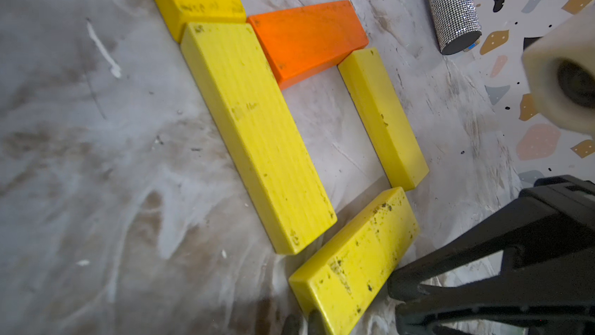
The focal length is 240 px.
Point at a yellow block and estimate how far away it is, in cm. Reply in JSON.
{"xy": [363, 69], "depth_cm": 14.5}
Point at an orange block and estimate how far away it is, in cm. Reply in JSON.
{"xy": [309, 37], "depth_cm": 12.0}
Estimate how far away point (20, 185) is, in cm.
6.2
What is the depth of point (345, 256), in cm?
10.2
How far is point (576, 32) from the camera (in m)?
0.071
